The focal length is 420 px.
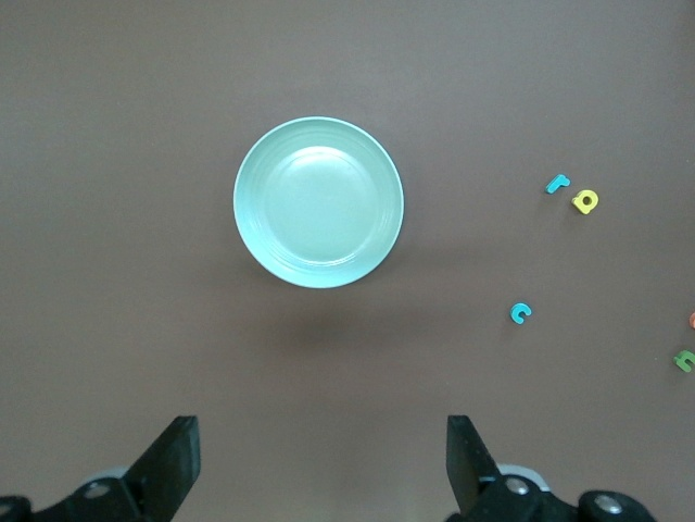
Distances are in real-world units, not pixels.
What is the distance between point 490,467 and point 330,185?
420 millimetres

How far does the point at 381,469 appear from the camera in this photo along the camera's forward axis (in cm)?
59.6

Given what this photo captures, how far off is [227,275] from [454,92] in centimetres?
35.1

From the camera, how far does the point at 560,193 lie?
0.503 meters

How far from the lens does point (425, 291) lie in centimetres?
53.4

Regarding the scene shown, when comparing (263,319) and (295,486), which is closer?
(263,319)

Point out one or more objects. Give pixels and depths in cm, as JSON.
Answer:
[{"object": "green plate", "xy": [318, 202], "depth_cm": 50.7}]

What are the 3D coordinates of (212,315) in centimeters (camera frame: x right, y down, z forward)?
(-18.1, 6.5, 54.8)

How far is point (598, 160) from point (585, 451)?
1.301 feet

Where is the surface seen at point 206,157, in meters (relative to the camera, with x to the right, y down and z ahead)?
(-0.172, -0.130, 0.502)

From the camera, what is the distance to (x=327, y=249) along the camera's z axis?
0.518 meters

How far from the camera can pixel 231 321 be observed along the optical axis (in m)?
0.550

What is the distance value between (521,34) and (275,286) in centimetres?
41.0

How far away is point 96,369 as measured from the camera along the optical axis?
1.869ft

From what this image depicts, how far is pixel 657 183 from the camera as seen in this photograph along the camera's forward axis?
498mm

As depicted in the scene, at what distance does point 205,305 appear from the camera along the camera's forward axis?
1.789 feet

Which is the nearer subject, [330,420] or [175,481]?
[175,481]

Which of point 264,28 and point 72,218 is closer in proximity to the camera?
point 264,28
